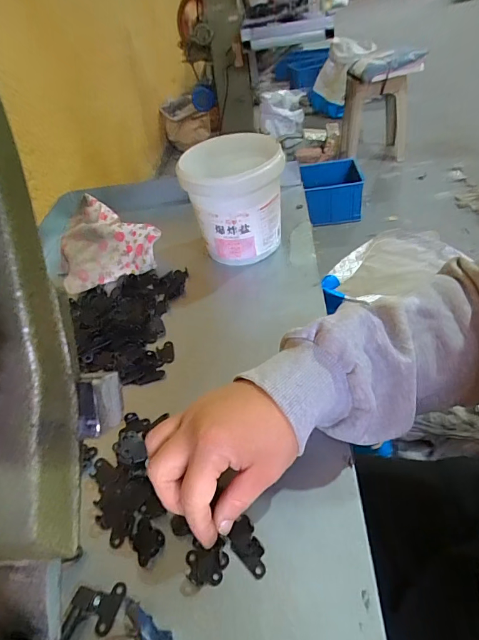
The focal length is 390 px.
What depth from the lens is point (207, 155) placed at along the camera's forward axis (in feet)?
1.677

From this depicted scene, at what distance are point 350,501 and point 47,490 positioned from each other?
0.736 feet

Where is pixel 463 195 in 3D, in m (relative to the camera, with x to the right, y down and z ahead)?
(1.150, -0.637, 2.012)

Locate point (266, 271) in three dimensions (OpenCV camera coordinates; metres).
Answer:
(0.034, -0.060, 0.489)

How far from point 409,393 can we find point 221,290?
257 mm

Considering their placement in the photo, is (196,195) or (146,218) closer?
(196,195)

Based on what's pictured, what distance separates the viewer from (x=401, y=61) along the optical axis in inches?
82.63

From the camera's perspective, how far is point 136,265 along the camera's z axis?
1.674 feet

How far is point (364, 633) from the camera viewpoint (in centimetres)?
23.3

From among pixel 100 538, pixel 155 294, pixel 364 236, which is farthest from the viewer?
pixel 364 236

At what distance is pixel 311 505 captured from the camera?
0.941ft

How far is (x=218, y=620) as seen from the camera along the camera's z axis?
0.247m

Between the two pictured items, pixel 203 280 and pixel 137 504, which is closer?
pixel 137 504

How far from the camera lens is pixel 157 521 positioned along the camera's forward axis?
0.292 meters

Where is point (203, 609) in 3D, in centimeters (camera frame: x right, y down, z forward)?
(-2.3, 18.6, 25.2)

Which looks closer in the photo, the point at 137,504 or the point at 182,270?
the point at 137,504

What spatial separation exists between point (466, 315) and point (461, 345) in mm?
25

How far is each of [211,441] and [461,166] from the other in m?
2.695

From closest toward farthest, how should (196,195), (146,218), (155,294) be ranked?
(196,195) < (155,294) < (146,218)

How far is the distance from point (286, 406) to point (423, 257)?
2.574 ft

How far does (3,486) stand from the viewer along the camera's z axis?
0.127 metres

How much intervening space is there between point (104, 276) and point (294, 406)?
0.352 m

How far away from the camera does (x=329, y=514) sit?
28.1 centimetres
